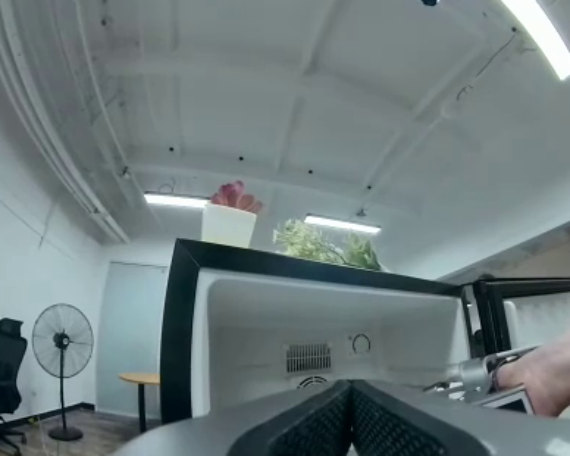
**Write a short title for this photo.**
Looking Up at an Open Fridge

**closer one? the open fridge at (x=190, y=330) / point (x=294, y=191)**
The open fridge at (x=190, y=330)

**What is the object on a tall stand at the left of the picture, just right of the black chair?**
A standing fan

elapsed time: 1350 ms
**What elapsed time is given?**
1350 ms

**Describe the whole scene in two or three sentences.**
A low, wide-angle view looks up at an open appliance with a white interior and black edges, with plants sitting on top of it. Dark gripper fingers are at the bottom of the picture, and a person's hand is at the right. Behind are a white room with bright ceiling lights, a standing fan, a black chair and a small round-edged table.

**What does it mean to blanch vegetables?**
Boil them briefly, then cool them in ice water

